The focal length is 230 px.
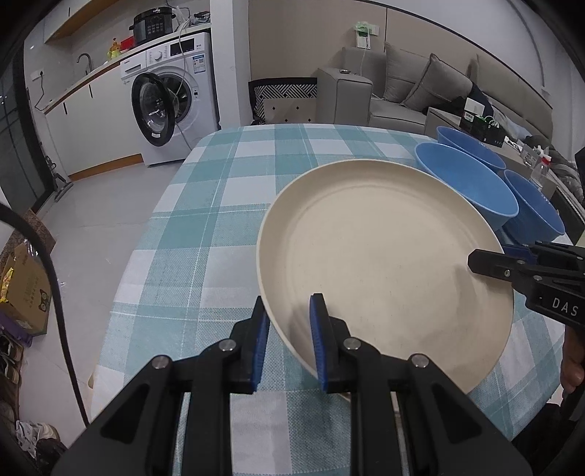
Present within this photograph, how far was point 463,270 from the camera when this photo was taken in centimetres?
14.4

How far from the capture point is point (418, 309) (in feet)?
0.426

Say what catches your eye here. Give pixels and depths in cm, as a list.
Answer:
- tabletop (219,219): 27.6 cm
- white washing machine (171,95): 87.9 cm
- grey sofa (420,84): 97.4 cm

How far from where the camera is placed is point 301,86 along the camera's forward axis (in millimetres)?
1447

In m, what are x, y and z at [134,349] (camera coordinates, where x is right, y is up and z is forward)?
(-0.149, -0.100, 0.157)

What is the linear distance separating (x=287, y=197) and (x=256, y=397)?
155 millimetres

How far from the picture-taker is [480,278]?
0.449ft

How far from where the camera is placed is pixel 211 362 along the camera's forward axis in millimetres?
66

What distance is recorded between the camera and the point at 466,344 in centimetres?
11.1

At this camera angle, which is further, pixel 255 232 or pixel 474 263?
pixel 255 232

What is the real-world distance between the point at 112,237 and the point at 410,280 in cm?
125.3

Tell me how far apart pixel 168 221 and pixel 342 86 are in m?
0.990

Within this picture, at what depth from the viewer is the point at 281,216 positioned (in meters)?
0.157

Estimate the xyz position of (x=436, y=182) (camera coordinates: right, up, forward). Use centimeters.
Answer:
(13.6, 5.7, 17.3)

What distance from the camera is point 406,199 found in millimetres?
185

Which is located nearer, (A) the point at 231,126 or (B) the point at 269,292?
(B) the point at 269,292

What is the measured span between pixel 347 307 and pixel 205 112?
138.8 centimetres

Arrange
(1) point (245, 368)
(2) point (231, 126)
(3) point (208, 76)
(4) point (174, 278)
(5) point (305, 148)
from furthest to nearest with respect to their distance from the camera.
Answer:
(2) point (231, 126)
(3) point (208, 76)
(5) point (305, 148)
(4) point (174, 278)
(1) point (245, 368)
